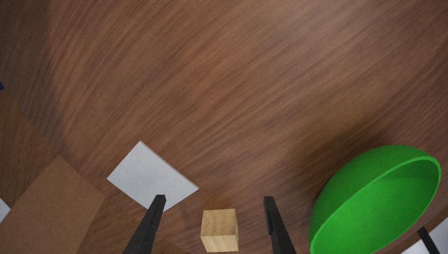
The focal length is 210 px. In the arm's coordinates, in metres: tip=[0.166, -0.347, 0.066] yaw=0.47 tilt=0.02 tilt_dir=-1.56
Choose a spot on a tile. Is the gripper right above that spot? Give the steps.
Tile: at (150, 178)
Where the gripper would land: (216, 167)
Gap right in the image: about -0.064 m
Gap up in the image: about -0.015 m
Image right, in the arm's axes = (cos(yaw), sin(yaw)) = (cos(0.47), sin(0.47)) = (0.892, 0.453)
Image up, in the arm's axes = (-sin(yaw), cos(yaw)) = (-0.453, 0.892)
Move = gap right * image right + gap up * image up = -0.064 * (0.892, 0.453) + (-0.015) * (-0.453, 0.892) = (-0.050, -0.042) m
Target = tip + move = (0.166, -0.347) + (-0.050, -0.042) = (0.116, -0.389) m
Length of the move = sqrt((-0.050)^2 + (-0.042)^2) = 0.065 m
Lined up (within 0.02 m)? 0.065 >= 0.02, so no
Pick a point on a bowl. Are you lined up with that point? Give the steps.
Bowl: at (375, 203)
Where the gripper would land: (216, 167)
Gap right in the image: about 0.186 m
Gap up in the image: about -0.055 m
Image right, in the arm's axes = (cos(yaw), sin(yaw)) = (cos(0.47), sin(0.47)) = (0.892, 0.453)
Image up, in the arm's axes = (-sin(yaw), cos(yaw)) = (-0.453, 0.892)
Move = gap right * image right + gap up * image up = 0.186 * (0.892, 0.453) + (-0.055) * (-0.453, 0.892) = (0.191, 0.035) m
Target = tip + move = (0.166, -0.347) + (0.191, 0.035) = (0.357, -0.312) m
Length of the move = sqrt(0.191^2 + 0.035^2) = 0.194 m
Lined up (within 0.02 m)? 0.194 >= 0.02, so no
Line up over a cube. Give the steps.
Cube: at (220, 230)
Where the gripper would land: (216, 167)
Gap right in the image: about 0.004 m
Gap up in the image: about -0.057 m
Image right, in the arm's axes = (cos(yaw), sin(yaw)) = (cos(0.47), sin(0.47)) = (0.892, 0.453)
Image up, in the arm's axes = (-sin(yaw), cos(yaw)) = (-0.453, 0.892)
Move = gap right * image right + gap up * image up = 0.004 * (0.892, 0.453) + (-0.057) * (-0.453, 0.892) = (0.029, -0.049) m
Target = tip + move = (0.166, -0.347) + (0.029, -0.049) = (0.195, -0.396) m
Length of the move = sqrt(0.029^2 + (-0.049)^2) = 0.057 m
Lined up already (within 0.02 m)? 0.057 >= 0.02, so no
